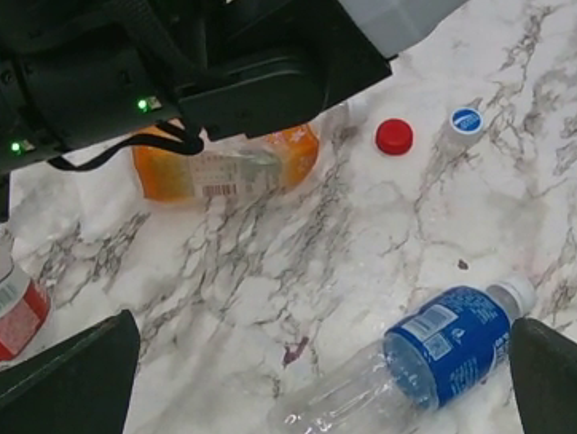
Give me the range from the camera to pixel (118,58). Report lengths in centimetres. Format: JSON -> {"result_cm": 24.7}
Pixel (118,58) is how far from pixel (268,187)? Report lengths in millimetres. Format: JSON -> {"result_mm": 271}
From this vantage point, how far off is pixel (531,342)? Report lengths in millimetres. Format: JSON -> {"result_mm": 128}
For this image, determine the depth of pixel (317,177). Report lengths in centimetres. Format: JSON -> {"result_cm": 53.2}
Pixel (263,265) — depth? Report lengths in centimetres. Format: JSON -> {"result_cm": 49.5}
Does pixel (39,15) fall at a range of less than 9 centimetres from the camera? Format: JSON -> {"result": false}
